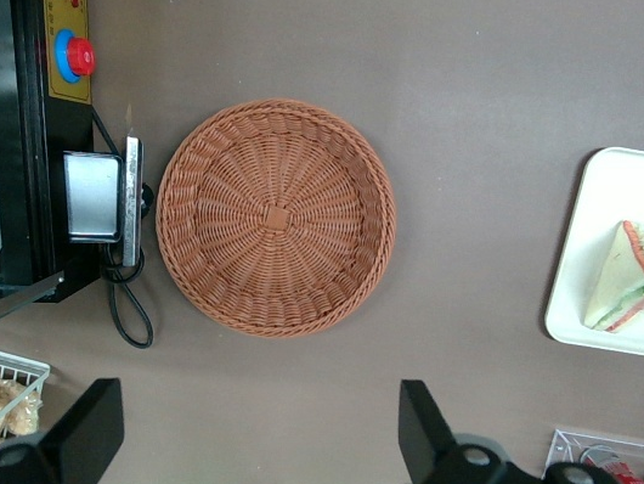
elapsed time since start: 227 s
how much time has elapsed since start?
227 s
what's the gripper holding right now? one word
Nothing
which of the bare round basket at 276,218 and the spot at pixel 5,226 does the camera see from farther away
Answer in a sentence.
Between the bare round basket at 276,218 and the spot at pixel 5,226, the object deeper in the scene is the bare round basket at 276,218.
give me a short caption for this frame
Wicker basket on a grey work surface
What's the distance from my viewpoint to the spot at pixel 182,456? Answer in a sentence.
In this image, the depth of the spot at pixel 182,456 is roughly 694 mm.
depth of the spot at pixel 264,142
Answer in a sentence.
Relative to the camera, the spot at pixel 264,142 sits at a depth of 590 mm.
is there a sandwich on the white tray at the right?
Yes, there's a sandwich wedge on the white tray.
